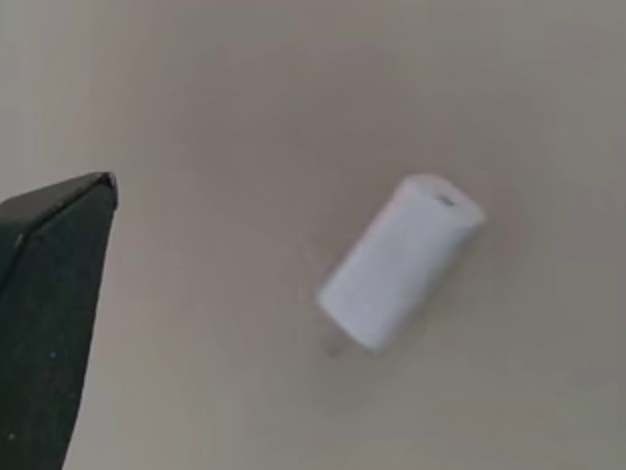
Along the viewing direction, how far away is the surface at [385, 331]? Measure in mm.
252 millimetres.
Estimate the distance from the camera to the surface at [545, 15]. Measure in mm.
222 millimetres.
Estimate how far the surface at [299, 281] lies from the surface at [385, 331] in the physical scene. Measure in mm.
33 millimetres.
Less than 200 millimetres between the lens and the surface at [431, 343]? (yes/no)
No.
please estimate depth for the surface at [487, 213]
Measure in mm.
235 millimetres.
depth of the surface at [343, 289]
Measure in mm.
251 millimetres.
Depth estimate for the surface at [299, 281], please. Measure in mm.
263 millimetres.
